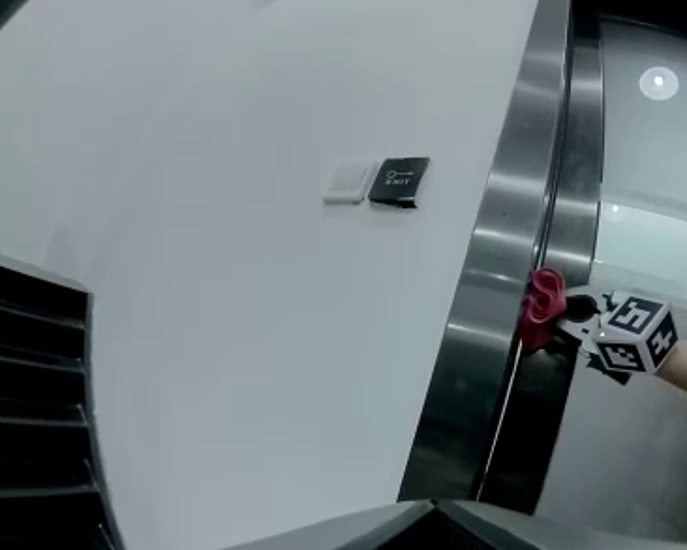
<question>How far from the camera would you say the cloth @ x=543, y=306 is? Roughly is fine.</question>
<answer>roughly 324 millimeters</answer>
<question>Checking: how far is the switch @ x=400, y=179 from my camera right now? Roughly is fine.</question>
<answer>roughly 455 millimeters</answer>
<question>Looking at this photo, is the surface at x=402, y=117 or the surface at x=650, y=425 farther from where the picture was taken?</question>
<answer>the surface at x=402, y=117</answer>
<question>How far is the surface at x=314, y=276 from me, looking through this camera? Roughly is fine.</question>
<answer>roughly 477 millimeters</answer>
<question>Is the distance from the camera to the surface at x=603, y=198 greater than the distance to the surface at x=318, y=130?</question>
<answer>no</answer>
<question>Let me know the depth of the surface at x=233, y=246. Roughly is fine.</question>
<answer>roughly 659 millimeters</answer>
<question>I'd like the distance from the camera to the surface at x=565, y=336. Roughly is fine.</question>
<answer>roughly 309 millimeters</answer>
